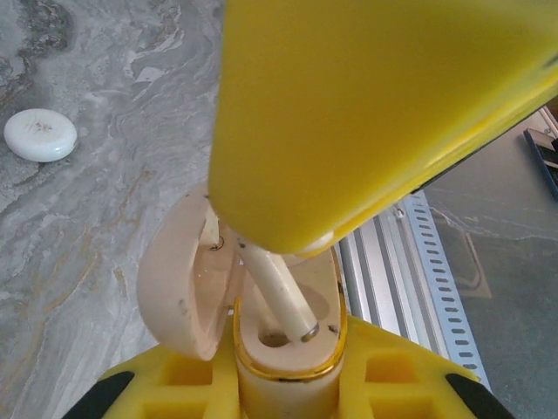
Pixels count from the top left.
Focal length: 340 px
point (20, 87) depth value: 12.2 inches
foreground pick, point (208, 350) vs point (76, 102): point (208, 350)
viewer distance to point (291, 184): 1.6 inches
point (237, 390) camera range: 2.3 inches
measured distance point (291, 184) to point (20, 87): 14.9 inches
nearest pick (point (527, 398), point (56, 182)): point (56, 182)
